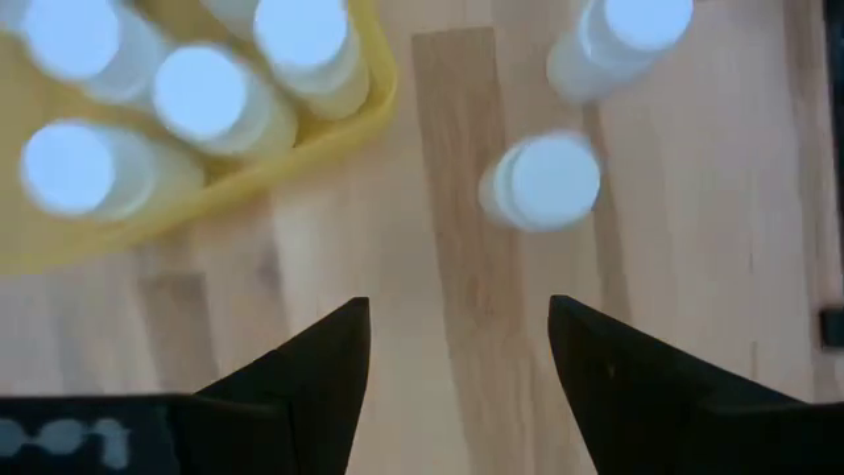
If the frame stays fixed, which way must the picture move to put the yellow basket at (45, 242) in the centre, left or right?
right

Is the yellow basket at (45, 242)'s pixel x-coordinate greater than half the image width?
no

